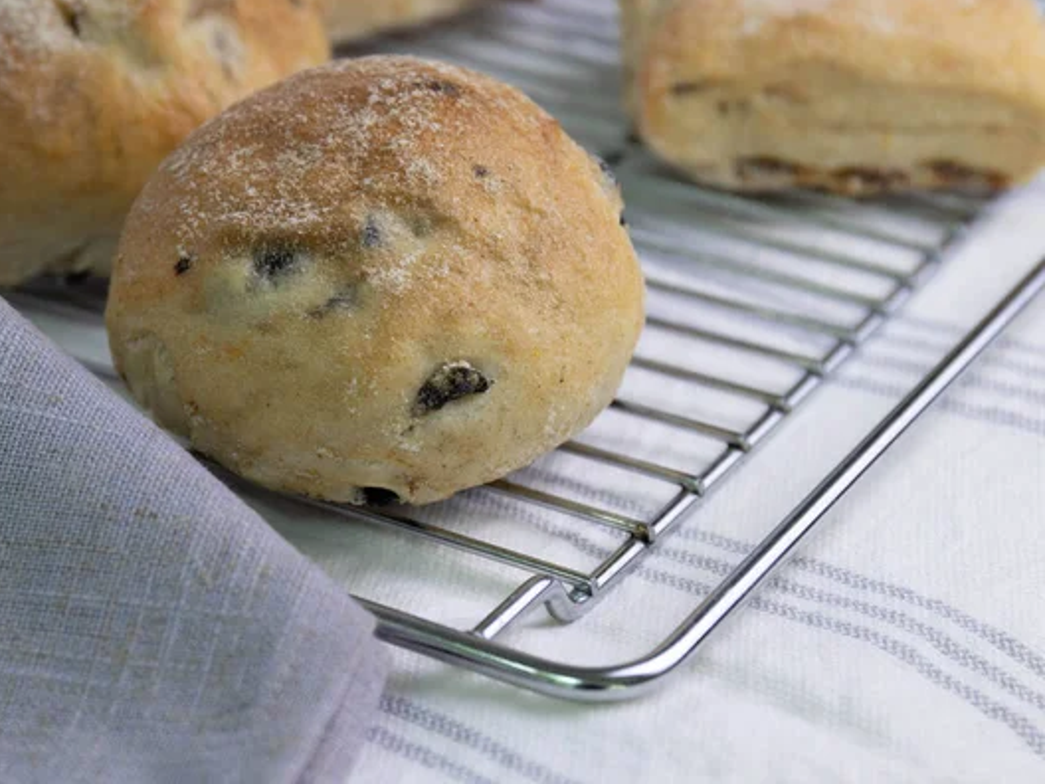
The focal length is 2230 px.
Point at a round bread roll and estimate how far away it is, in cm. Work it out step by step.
Position in the image: (375, 284)
Opposite edges: (109, 303), (636, 268)
Apparent span = sqrt((636 - 109)^2 + (303 - 268)^2) = 528 px
Physical span: about 9.1 cm
Depth = focal length * physical span / apparent span = 2230 * 9.1 / 528 = 38.4 cm
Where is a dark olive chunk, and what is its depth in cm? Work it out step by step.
Position in the image: (450, 387)
Opposite edges: (414, 404), (479, 373)
Apparent span = sqrt((479 - 414)^2 + (404 - 373)^2) = 72 px
Physical span: about 1.2 cm
Depth = focal length * physical span / apparent span = 2230 * 1.2 / 72 = 37.2 cm
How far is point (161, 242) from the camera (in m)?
0.393
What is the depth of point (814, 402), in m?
0.438
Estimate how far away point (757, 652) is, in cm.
37.0
